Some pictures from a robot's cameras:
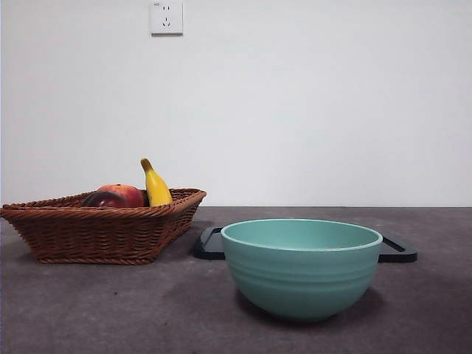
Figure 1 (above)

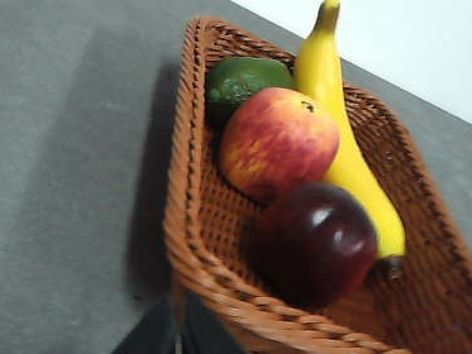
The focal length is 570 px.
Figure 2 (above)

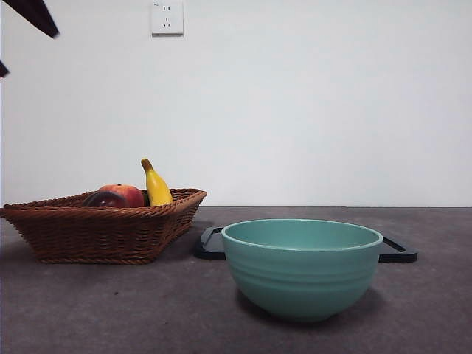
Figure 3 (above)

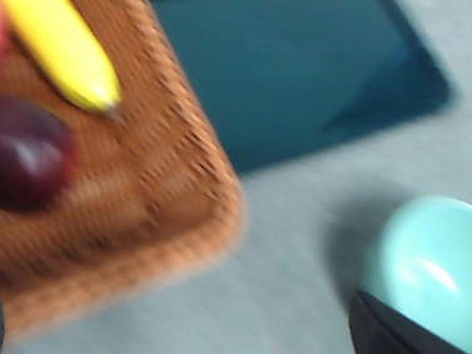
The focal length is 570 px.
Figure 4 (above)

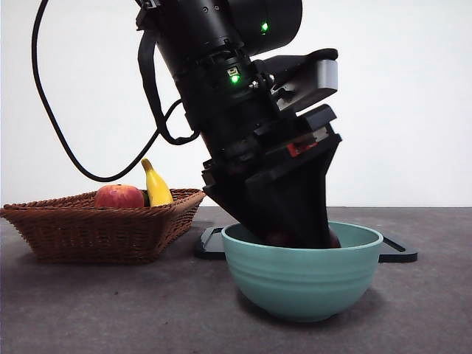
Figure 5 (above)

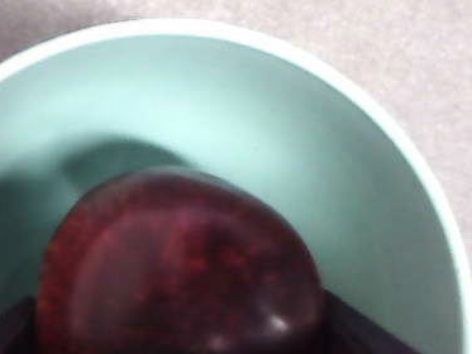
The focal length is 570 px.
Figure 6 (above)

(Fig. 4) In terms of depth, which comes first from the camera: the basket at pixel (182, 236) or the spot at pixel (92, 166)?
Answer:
The basket at pixel (182, 236).
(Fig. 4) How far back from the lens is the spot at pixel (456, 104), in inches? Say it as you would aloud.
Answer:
Twenty-one inches.
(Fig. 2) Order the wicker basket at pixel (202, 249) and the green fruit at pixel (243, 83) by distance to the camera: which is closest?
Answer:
The wicker basket.
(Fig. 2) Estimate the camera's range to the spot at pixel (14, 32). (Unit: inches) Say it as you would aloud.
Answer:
Sixteen inches.
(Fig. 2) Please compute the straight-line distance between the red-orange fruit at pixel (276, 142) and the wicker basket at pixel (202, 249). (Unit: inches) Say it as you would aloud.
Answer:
Five inches.
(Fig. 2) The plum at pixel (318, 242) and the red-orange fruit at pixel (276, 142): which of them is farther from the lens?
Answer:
The red-orange fruit.
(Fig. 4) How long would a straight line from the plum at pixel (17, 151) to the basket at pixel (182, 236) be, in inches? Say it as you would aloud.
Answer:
Four inches.
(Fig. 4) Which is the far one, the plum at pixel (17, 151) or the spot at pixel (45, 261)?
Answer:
The spot at pixel (45, 261).
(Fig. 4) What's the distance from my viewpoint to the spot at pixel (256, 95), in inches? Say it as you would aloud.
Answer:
Seventeen inches.
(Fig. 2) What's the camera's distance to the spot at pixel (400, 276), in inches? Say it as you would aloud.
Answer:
Fifteen inches.
